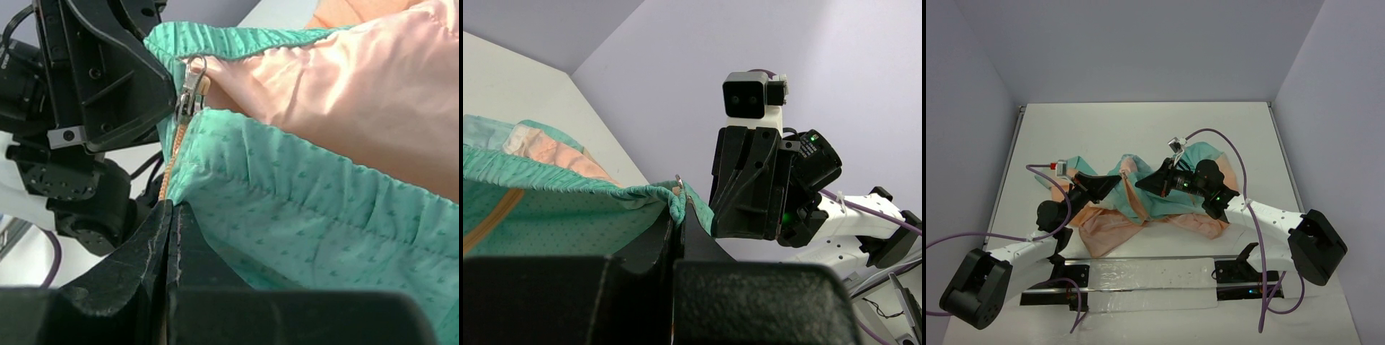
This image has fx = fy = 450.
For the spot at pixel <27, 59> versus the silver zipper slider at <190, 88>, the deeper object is the spot at pixel <27, 59>.
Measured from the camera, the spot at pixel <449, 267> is 15.6 centimeters away.
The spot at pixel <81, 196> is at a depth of 37.9 centimeters.
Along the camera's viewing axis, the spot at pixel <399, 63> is 17.2 centimeters out.
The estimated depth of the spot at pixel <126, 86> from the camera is 19.7 centimeters.
